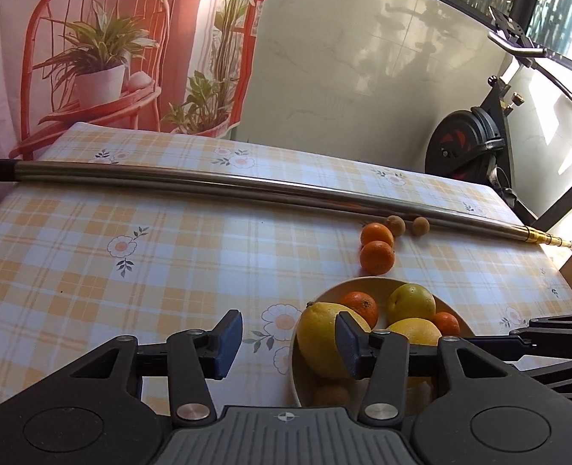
Operator: From the viewpoint of this shot, is pixel (486,374) under 14 cm away? Write 1 for yes and 0 for no.
Robot: 1
Operator: What's the z-distance of pixel (42,177) from the camera, in cm?
Robot: 32.4
Operator: Judging by depth only, is pixel (380,144) nearer to the viewer than pixel (68,94)? Write 1 for yes and 0 for no.
Robot: 0
